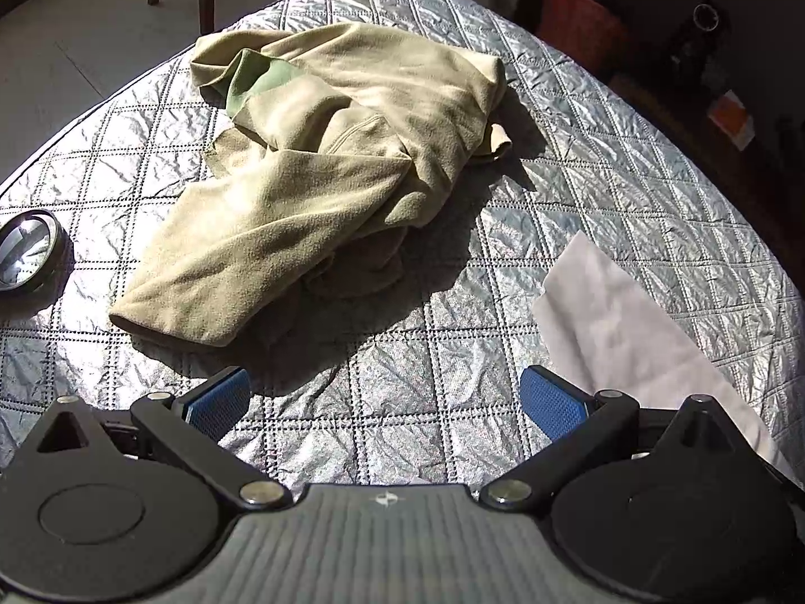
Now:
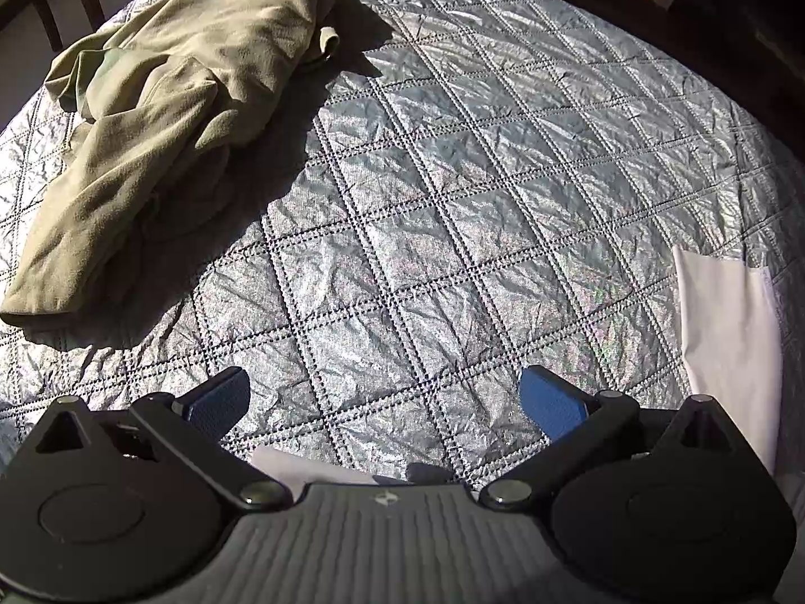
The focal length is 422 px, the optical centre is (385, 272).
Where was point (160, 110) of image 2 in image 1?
[353, 168]
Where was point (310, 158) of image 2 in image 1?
[471, 257]
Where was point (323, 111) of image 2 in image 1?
[485, 213]
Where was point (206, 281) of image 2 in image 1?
[365, 353]
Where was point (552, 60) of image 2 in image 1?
[664, 212]
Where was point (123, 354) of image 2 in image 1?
[263, 400]
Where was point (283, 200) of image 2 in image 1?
[446, 294]
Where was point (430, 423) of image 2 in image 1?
hidden
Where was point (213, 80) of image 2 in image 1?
[406, 154]
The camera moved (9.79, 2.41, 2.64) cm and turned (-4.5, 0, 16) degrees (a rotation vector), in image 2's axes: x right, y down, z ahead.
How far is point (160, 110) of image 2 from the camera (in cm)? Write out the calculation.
In image 1: (353, 168)
Lens distortion: too large to triangulate
Depth by eye ≈ 21.6 cm
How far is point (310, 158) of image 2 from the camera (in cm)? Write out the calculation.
In image 1: (471, 257)
Lens distortion: small
Without the rotation = (471, 257) rotated by (4.5, 0, -16) degrees = (460, 201)
Shift in x = 460 − 310 = 150 px
Pixels from centre = 460 − 385 = 75 px
Depth = (focal length × move right − pixels from centre × move ahead) ÷ shift = (422 × 9.79 − 75 × 2.64) ÷ 150 = (4131.38 − 198) ÷ 150 = 3933.38 ÷ 150 = 26.2 cm
